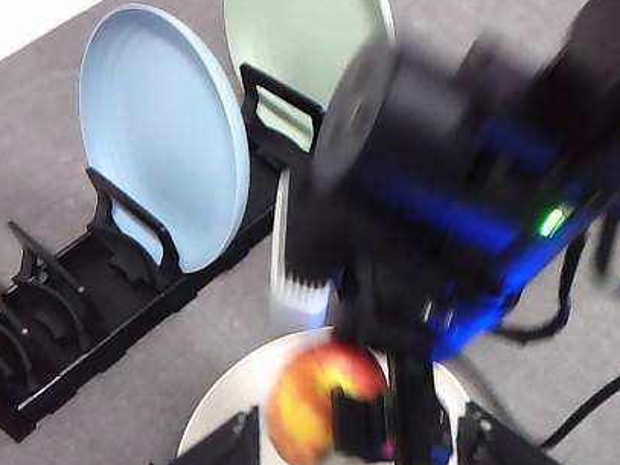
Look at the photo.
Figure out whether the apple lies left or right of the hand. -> left
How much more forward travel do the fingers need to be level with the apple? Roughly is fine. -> 0.13 m
